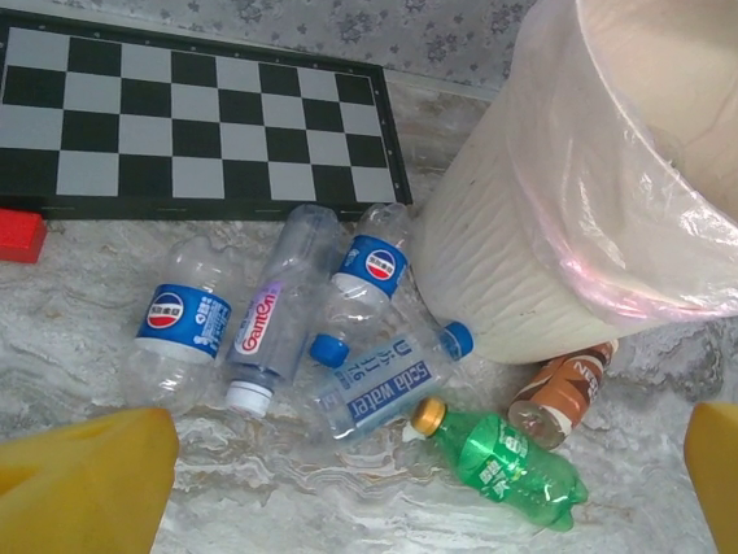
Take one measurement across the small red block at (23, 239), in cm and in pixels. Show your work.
Actual size ≈ 3.8 cm
Edge pixels: (23, 212), (23, 262)
Size in pixels = 262 − 212 = 50 px
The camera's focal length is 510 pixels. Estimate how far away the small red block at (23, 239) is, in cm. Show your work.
Depth = focal length × actual size ÷ size in pixels = 510 × 3.8 ÷ 50 = 38.8 cm
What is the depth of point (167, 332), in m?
0.35
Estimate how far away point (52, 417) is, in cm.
35.1
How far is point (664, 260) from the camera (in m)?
0.28
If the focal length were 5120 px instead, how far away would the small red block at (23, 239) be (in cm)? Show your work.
Depth = focal length × actual size ÷ size in pixels = 5120 × 3.8 ÷ 50 = 389.1 cm
